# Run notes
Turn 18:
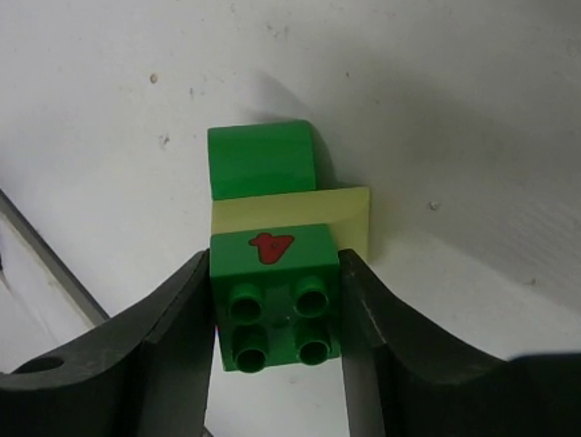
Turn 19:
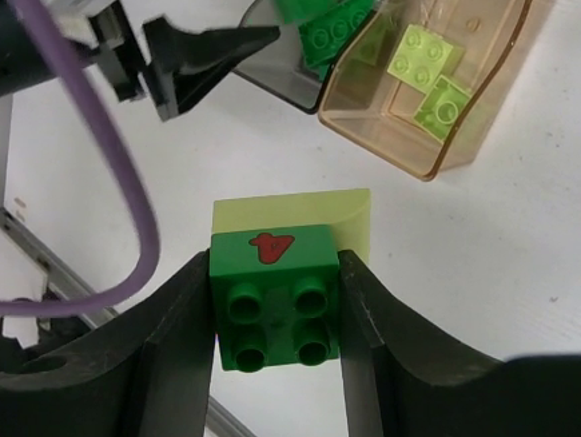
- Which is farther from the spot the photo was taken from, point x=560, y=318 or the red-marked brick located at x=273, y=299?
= point x=560, y=318
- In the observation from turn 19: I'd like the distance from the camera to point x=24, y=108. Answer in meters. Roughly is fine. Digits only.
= 0.66
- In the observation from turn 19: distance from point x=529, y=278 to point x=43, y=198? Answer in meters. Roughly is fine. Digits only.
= 0.57
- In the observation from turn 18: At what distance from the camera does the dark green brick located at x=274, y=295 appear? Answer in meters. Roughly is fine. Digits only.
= 0.13
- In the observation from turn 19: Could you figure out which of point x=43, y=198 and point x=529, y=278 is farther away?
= point x=43, y=198
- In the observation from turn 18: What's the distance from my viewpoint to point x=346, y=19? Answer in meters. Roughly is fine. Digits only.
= 0.14
